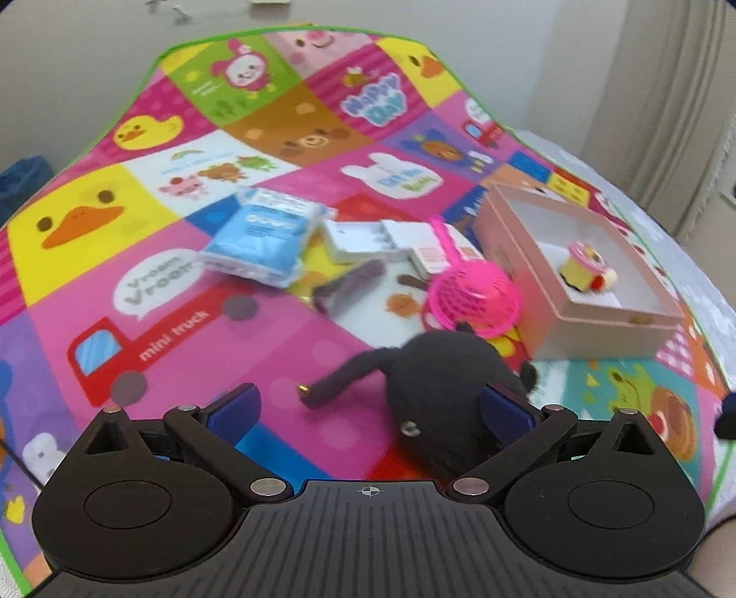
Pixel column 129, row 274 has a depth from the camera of 25.3 cm.
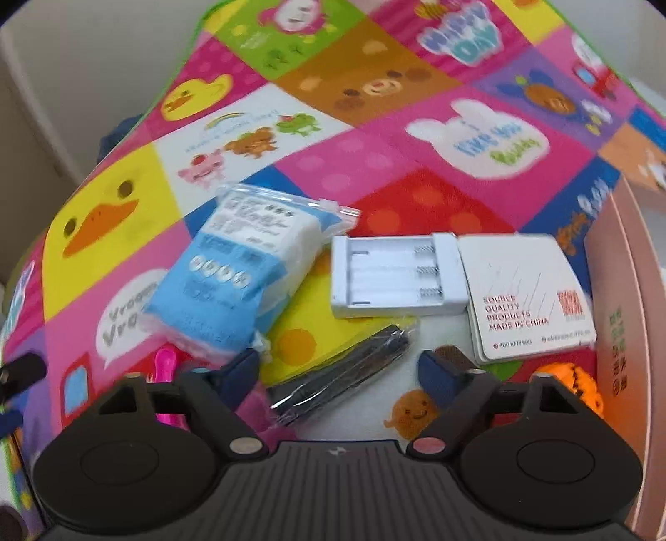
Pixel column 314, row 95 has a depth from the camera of 36.1 cm.
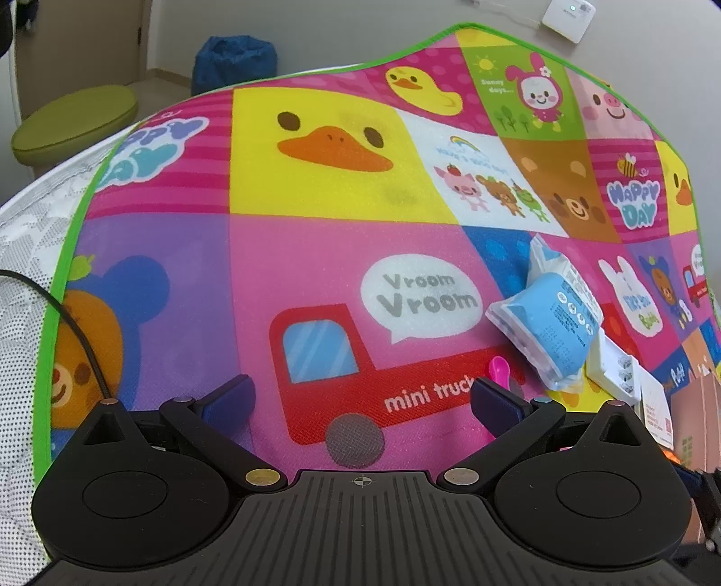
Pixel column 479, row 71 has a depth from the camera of 46.4 cm.
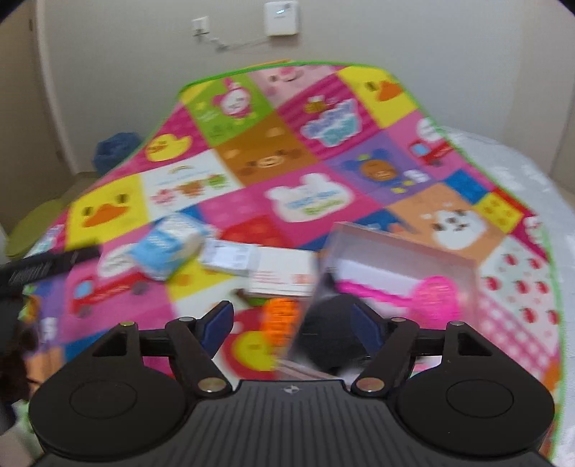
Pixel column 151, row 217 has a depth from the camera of 46.4 cm.
